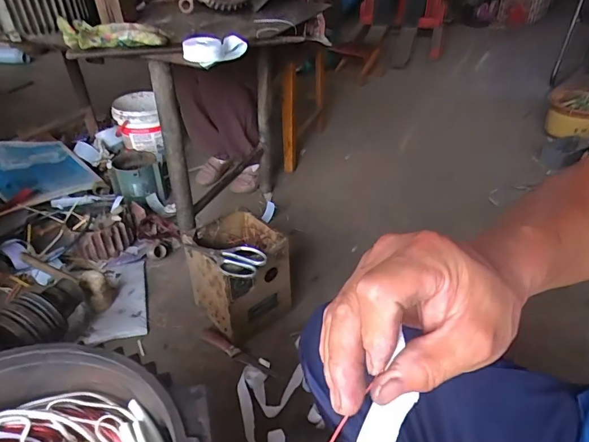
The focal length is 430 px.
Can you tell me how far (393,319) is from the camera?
20.3 centimetres

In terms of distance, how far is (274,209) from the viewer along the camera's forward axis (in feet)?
4.740

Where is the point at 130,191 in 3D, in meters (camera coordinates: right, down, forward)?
(-0.579, -0.105, 1.509)

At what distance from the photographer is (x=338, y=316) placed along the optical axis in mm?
223

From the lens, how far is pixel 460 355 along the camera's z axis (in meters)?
0.212

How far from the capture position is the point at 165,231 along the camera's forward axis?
1.410 m

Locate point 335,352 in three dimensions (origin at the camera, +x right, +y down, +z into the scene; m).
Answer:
(0.021, 0.067, 0.218)

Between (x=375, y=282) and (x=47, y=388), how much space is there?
19.91 inches

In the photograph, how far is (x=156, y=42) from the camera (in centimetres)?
84.9

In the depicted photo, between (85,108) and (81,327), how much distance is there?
116.6 centimetres

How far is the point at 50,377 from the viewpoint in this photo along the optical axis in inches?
20.68

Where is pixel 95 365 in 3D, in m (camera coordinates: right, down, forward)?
(-0.239, 0.174, 0.511)

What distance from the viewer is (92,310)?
3.751ft

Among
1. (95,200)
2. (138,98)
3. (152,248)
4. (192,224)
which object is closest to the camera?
(192,224)

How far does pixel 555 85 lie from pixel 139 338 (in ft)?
6.926

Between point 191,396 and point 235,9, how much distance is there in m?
0.966

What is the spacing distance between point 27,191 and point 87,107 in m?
0.573

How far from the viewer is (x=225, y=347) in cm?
103.2

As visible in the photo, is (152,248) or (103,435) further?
(152,248)

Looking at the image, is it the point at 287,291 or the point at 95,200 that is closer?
the point at 287,291

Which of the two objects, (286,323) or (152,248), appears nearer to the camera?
(286,323)

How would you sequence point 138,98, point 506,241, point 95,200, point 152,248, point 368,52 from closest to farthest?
point 506,241 → point 152,248 → point 95,200 → point 138,98 → point 368,52
